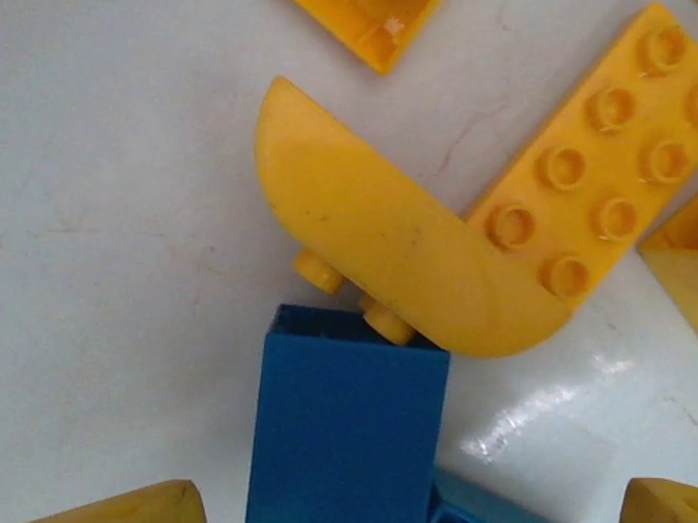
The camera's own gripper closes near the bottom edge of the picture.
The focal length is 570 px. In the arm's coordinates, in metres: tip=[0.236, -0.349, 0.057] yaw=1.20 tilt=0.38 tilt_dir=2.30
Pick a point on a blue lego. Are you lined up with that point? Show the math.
Blue lego: pixel (349, 403)
Where the gripper would land: (405, 491)
Offset right in the picture ~ -0.010 m
Offset up in the picture ~ 0.017 m
Picture right, in the arm's axes = (cos(yaw), sin(yaw)) = (cos(1.20), sin(1.20)) = (0.362, 0.932)
Picture up, in the arm's axes = (-sin(yaw), cos(yaw)) = (-0.932, 0.362)
Move = offset right * picture right + offset up * picture up = -0.010 * (0.362, 0.932) + 0.017 * (-0.932, 0.362) = (-0.019, -0.003) m
New position = tip + move = (0.236, -0.349) + (-0.019, -0.003) = (0.217, -0.352) m
Length of the move = sqrt((-0.019)**2 + (-0.003)**2) = 0.019 m
Lined up (within 0.02 m)? 0.019 < 0.02, so yes
